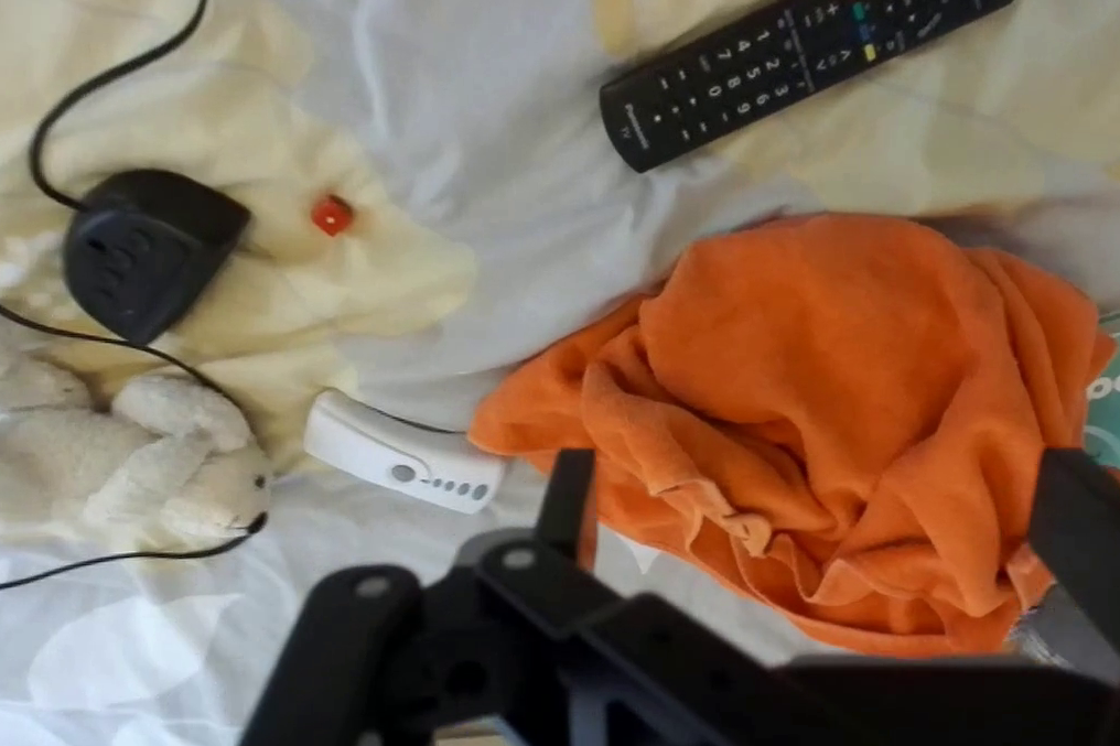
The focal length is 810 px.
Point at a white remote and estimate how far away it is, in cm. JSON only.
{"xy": [426, 464], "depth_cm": 52.7}
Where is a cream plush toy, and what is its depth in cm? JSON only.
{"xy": [142, 477], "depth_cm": 47.9}
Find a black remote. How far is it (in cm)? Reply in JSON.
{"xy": [828, 31], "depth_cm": 40.2}
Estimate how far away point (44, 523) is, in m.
0.470
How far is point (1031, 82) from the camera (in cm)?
43.0
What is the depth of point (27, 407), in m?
0.467
